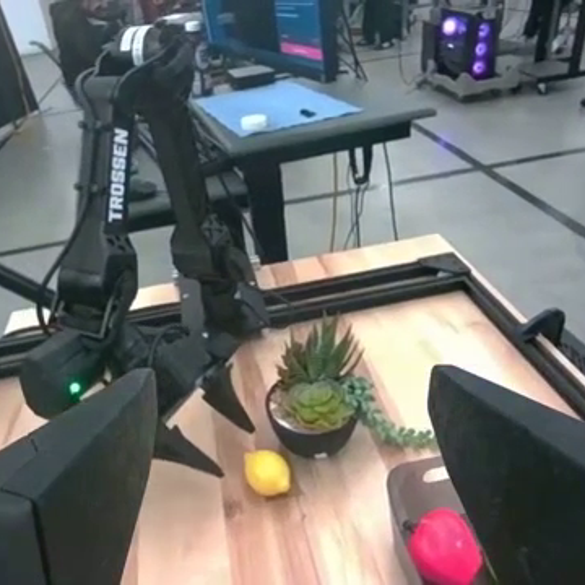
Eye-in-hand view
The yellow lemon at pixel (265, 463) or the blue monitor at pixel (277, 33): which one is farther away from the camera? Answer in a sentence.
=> In this photo, of the yellow lemon at pixel (265, 463) and the blue monitor at pixel (277, 33), the more distant one is the blue monitor.
